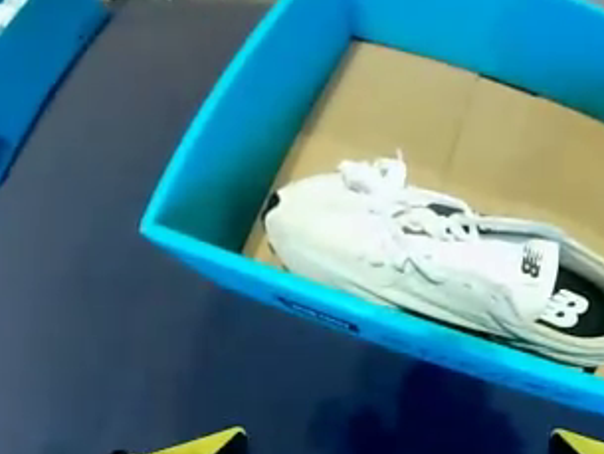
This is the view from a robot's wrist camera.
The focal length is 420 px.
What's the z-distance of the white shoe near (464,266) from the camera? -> 22.9 cm
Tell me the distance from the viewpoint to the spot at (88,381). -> 35.8 cm
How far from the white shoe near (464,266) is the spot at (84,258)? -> 37.4 cm
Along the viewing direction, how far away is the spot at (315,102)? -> 40.7 cm
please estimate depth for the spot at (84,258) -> 40.4 cm
